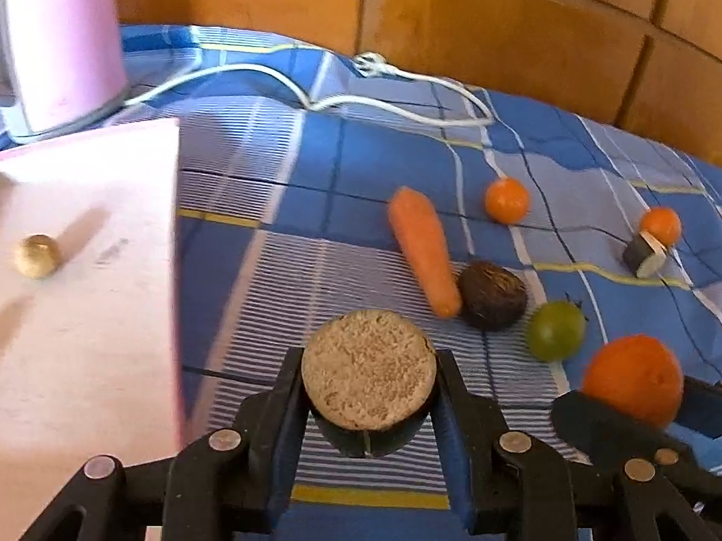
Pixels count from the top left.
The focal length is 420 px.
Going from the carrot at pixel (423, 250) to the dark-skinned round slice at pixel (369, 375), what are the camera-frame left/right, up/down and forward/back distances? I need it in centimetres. Left 3.1 cm, down 3.0 cm, back 13.5 cm.
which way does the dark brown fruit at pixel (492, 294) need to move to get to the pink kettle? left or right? Left.
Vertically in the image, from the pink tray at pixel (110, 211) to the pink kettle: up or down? Up.
